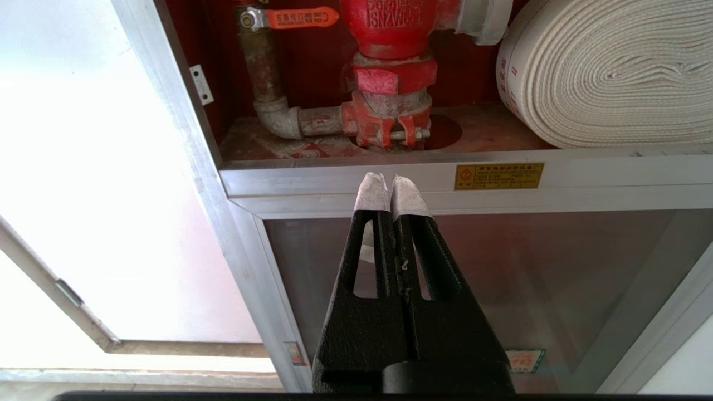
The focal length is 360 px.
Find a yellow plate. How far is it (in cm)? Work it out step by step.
Position in the image: (498, 176)
Edges: (455, 177), (541, 175)
Apparent span = √((541 - 455)² + (177 - 175)²) = 86 px
Real span ≈ 9.2 cm
Depth = focal length × real span / apparent span = 360 × 9.2 / 86 = 38.5 cm
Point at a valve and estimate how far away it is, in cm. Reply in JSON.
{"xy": [390, 22], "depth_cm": 33.9}
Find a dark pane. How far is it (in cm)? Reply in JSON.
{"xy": [529, 278], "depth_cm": 49.8}
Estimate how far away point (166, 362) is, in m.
1.13
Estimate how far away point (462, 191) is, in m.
0.41
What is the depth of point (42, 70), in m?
0.58
